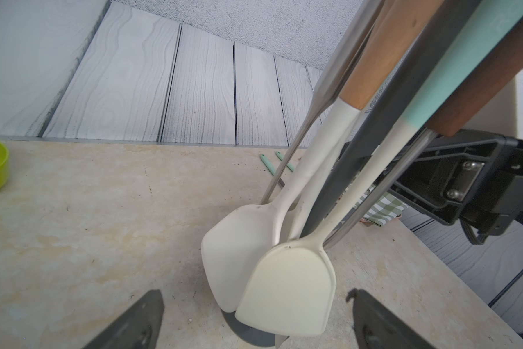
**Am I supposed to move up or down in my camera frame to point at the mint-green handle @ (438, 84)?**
Up

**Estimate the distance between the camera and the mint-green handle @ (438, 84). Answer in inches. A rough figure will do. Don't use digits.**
Four inches

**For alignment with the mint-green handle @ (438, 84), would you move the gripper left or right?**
Right

